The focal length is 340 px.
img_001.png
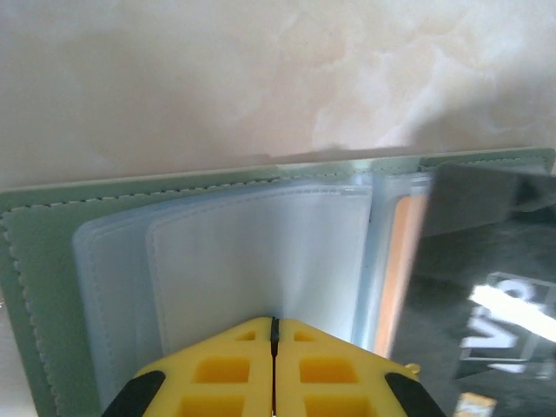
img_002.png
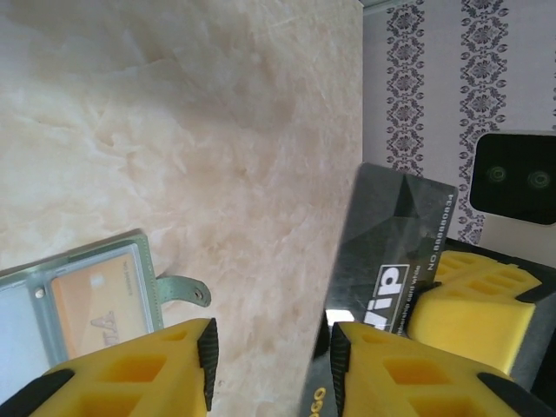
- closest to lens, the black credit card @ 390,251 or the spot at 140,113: the black credit card @ 390,251
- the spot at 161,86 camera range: 274 millimetres
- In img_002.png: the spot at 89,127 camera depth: 227 millimetres
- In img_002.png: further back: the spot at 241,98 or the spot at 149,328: the spot at 241,98
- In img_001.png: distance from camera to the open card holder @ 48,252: 69 millimetres
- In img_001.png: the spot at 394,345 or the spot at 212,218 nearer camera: the spot at 212,218
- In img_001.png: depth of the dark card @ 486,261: 94 millimetres
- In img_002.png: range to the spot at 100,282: 229 millimetres
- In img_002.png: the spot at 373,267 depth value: 100 millimetres
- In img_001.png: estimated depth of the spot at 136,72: 65 millimetres
